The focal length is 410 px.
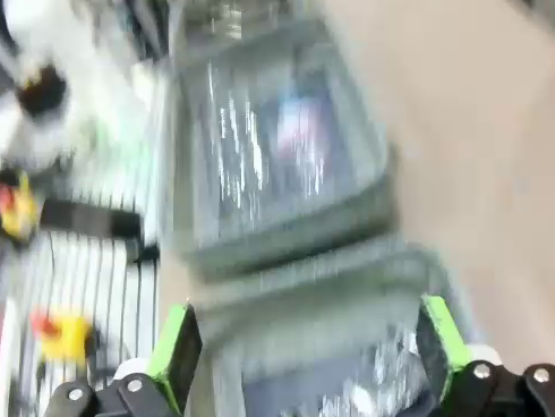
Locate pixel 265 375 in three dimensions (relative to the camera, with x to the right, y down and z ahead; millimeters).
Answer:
(-11, 145, 338)

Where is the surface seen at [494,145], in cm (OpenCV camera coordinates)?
(24.1, -7.0, 41.1)

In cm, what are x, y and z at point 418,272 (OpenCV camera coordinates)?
(10.7, 4.9, 29.7)

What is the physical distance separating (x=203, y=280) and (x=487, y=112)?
1.247 ft

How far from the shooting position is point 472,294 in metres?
0.330

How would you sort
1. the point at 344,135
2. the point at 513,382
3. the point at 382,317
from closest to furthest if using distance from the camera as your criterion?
the point at 513,382, the point at 382,317, the point at 344,135

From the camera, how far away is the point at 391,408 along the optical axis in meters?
0.252

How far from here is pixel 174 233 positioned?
37.6 centimetres

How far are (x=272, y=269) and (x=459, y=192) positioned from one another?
20.5 centimetres

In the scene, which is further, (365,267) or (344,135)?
(344,135)

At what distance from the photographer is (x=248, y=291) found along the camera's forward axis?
30.5 cm

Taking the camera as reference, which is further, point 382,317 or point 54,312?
point 54,312

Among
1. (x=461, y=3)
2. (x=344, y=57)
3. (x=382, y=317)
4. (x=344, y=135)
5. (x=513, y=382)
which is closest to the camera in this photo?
(x=513, y=382)

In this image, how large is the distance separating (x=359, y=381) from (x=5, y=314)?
1.831 ft

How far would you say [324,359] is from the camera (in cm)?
33.3

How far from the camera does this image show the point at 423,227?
0.384 m

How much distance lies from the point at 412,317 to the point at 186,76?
40.4cm

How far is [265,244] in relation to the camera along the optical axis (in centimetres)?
34.2

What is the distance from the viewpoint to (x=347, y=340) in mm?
333

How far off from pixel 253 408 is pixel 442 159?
12.52 inches

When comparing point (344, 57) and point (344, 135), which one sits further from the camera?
point (344, 135)

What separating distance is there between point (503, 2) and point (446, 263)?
55.0 cm

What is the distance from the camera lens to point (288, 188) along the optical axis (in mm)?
450
